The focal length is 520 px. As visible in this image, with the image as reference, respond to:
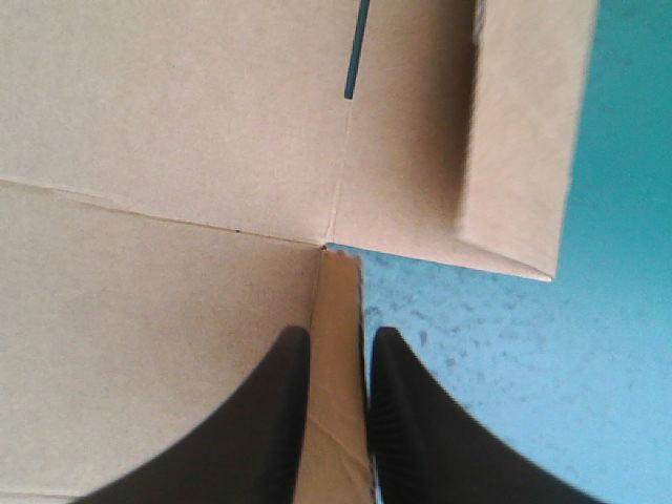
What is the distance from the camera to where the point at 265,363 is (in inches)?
3.88

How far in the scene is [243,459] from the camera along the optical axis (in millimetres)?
69

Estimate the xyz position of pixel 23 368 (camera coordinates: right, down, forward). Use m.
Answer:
(-0.100, 0.045, 0.169)

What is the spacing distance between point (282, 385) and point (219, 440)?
0.018 metres

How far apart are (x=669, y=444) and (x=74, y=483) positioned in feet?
0.786

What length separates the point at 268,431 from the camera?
0.077m

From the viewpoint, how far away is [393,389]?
0.091 metres

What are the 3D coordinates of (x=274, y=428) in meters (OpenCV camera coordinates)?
(-0.009, 0.030, 0.077)

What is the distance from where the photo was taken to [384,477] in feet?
0.323

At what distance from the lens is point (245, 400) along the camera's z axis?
0.281 ft

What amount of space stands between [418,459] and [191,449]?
0.101ft

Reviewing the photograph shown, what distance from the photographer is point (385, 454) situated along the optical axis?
97 mm

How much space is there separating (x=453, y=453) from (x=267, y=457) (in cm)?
2.5

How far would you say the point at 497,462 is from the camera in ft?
0.228

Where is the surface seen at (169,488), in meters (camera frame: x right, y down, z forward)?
(-0.019, 0.030, 0.061)

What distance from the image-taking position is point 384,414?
3.82 inches
